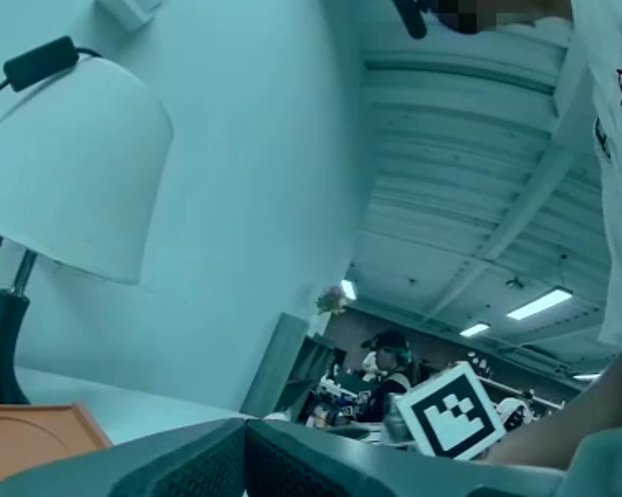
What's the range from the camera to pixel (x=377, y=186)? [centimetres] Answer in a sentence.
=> Pixel (x=377, y=186) sits 257.7 centimetres from the camera.
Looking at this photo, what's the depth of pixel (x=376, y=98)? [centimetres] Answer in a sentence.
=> Seen from the camera, pixel (x=376, y=98) lies at a depth of 149.9 centimetres.
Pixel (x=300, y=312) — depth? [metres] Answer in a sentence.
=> The depth of pixel (x=300, y=312) is 1.273 metres.
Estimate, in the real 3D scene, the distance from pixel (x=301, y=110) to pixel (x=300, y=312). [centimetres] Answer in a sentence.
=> The distance of pixel (x=301, y=110) from pixel (x=300, y=312) is about 91.0 centimetres.
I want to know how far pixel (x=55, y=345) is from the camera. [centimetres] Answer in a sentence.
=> The distance from the camera to pixel (x=55, y=345) is 23.9 centimetres.
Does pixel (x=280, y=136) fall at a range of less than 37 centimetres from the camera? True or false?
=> False.
